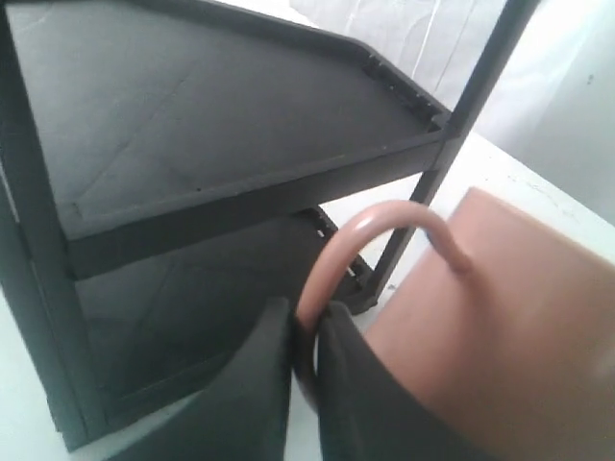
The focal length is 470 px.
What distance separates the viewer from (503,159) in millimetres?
584

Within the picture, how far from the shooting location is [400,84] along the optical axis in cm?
29.4

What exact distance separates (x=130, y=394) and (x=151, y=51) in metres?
0.199

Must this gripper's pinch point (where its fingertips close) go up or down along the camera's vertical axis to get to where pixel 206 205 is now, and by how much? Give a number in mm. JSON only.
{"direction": "up", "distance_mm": 34}

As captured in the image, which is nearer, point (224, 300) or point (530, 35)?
point (224, 300)

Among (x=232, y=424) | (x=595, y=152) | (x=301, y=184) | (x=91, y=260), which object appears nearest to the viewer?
(x=232, y=424)

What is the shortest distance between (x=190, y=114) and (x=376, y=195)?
0.282 m

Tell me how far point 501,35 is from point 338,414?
0.704 ft

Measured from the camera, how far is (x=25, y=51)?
0.245 meters

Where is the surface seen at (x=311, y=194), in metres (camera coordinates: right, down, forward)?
(0.003, -0.007, 0.218)

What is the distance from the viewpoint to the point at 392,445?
6.2cm

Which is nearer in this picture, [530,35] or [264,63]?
[264,63]

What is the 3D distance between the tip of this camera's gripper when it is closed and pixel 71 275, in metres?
0.096

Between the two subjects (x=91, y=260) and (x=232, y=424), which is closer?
(x=232, y=424)

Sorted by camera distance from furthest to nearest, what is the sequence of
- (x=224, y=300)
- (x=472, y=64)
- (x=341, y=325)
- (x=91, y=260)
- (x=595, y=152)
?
1. (x=472, y=64)
2. (x=595, y=152)
3. (x=224, y=300)
4. (x=91, y=260)
5. (x=341, y=325)

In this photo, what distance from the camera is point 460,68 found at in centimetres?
70.0

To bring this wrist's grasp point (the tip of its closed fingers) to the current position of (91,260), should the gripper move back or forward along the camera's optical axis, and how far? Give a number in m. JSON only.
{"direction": "forward", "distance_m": 0.048}

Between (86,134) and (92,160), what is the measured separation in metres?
0.018

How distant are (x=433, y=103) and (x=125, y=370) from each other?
0.814 feet

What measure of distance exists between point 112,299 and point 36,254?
188 millimetres

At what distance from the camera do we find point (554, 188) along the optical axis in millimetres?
562

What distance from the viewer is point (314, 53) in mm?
312

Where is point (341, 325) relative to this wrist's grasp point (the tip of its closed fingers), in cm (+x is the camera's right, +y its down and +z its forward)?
(0.8, -0.7, -1.9)

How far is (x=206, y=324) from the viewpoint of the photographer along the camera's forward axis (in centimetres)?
32.9

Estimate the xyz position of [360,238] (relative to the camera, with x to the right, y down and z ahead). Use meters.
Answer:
(0.012, 0.006, 0.108)

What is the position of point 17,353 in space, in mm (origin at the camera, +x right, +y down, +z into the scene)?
(-181, 90, 300)

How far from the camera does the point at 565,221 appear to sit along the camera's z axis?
0.523 meters
